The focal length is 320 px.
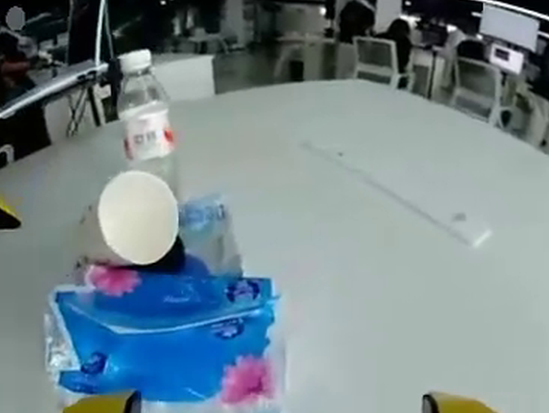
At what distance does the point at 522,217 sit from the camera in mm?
337

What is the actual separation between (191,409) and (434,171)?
0.44m

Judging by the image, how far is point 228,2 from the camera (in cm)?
405.9

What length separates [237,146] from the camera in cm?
49.8

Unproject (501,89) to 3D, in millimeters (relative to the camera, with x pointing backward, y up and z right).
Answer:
(-1917, 1012, 1762)

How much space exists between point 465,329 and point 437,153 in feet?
1.22

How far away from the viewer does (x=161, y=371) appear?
153mm

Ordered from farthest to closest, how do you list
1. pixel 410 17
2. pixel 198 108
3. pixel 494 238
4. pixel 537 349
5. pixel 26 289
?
pixel 410 17 → pixel 198 108 → pixel 494 238 → pixel 26 289 → pixel 537 349

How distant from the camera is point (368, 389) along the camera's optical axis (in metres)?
0.17

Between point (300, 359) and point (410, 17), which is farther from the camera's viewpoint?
point (410, 17)

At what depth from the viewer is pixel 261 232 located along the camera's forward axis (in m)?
0.31

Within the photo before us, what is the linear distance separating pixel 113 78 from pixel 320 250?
2.425ft

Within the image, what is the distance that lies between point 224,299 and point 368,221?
0.603 feet

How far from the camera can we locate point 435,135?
572 millimetres

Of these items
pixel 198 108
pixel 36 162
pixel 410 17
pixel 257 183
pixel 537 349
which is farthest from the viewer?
pixel 410 17

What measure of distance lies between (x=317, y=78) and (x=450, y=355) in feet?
14.03

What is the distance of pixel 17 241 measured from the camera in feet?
1.02

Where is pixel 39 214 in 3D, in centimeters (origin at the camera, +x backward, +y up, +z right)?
(-36.0, 0.4, -33.0)

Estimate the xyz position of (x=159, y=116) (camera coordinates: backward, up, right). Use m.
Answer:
(-0.303, 0.095, -0.116)

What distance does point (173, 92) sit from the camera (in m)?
1.98

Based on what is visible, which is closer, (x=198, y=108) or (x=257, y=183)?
(x=257, y=183)

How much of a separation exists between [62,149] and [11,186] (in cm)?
15.6

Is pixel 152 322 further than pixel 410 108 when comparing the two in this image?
No
